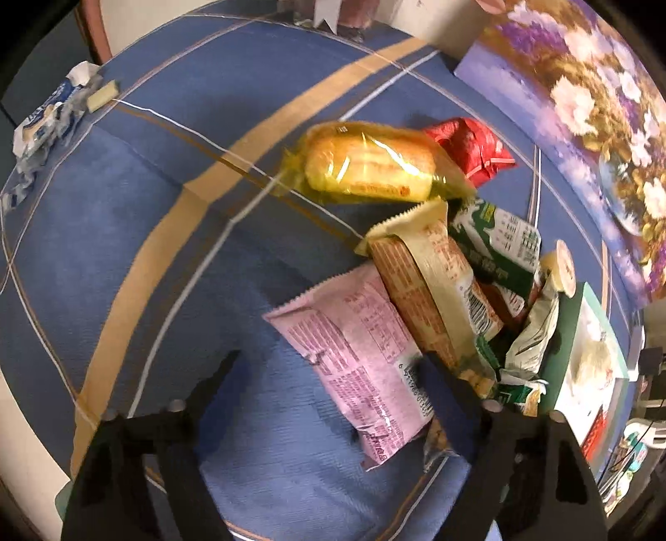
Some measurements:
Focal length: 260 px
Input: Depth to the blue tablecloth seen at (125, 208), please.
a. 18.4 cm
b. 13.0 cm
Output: b
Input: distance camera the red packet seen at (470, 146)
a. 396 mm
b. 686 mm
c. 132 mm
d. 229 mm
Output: c
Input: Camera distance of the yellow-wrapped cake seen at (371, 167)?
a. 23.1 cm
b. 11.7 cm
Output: b
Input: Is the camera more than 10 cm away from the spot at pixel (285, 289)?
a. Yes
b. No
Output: a
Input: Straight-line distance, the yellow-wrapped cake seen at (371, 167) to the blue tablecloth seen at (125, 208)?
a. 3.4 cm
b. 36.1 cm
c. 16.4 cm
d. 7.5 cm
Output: c
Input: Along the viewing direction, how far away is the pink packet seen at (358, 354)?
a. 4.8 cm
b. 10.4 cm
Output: b
